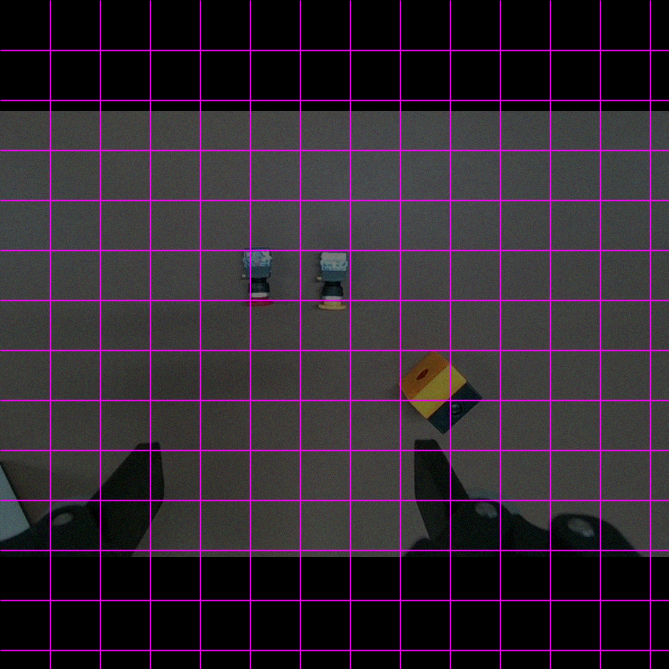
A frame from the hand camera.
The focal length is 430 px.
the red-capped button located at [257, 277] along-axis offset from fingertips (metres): 0.412
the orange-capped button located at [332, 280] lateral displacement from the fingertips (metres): right: 0.035
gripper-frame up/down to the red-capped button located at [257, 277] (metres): up: 0.032
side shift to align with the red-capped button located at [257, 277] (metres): left: 0.063
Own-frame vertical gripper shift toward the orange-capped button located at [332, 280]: up
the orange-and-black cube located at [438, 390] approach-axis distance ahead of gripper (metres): 0.369
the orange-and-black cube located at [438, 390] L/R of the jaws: right
